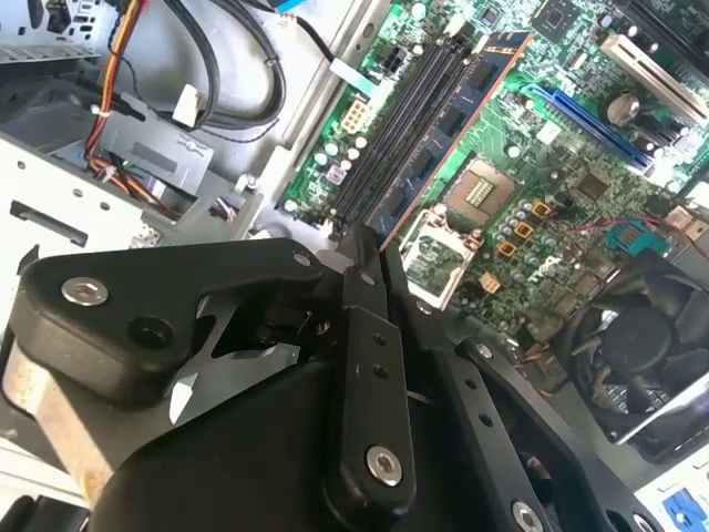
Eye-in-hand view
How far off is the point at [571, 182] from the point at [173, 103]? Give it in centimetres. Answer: 28.5
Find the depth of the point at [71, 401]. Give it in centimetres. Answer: 6.3
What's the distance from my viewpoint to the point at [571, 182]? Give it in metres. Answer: 0.313
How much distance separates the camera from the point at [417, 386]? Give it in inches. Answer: 3.8
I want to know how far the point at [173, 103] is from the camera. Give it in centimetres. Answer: 29.8
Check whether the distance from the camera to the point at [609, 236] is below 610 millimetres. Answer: Yes
